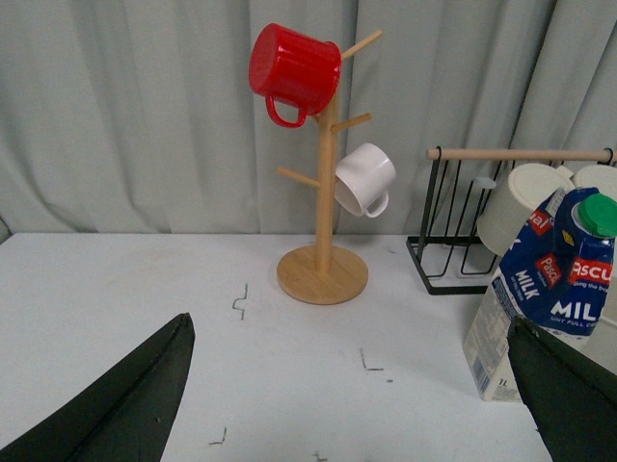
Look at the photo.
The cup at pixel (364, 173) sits 38.0 cm from the gripper's fingertips.
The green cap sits 27.0 cm from the gripper's fingertips.
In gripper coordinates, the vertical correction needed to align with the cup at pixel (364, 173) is 9.6 cm down.
